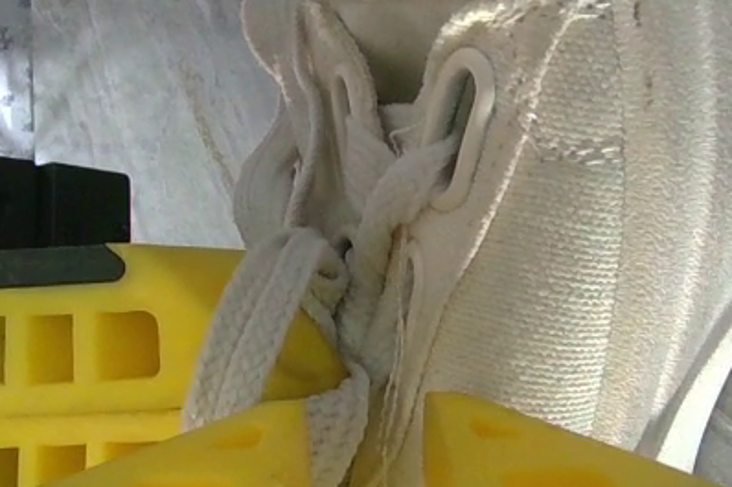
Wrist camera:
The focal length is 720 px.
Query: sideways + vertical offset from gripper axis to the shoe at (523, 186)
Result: The sideways and vertical offset from the gripper's axis to the shoe at (523, 186) is 21 mm to the right and 27 mm up.
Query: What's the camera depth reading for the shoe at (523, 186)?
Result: The depth is 96 mm.
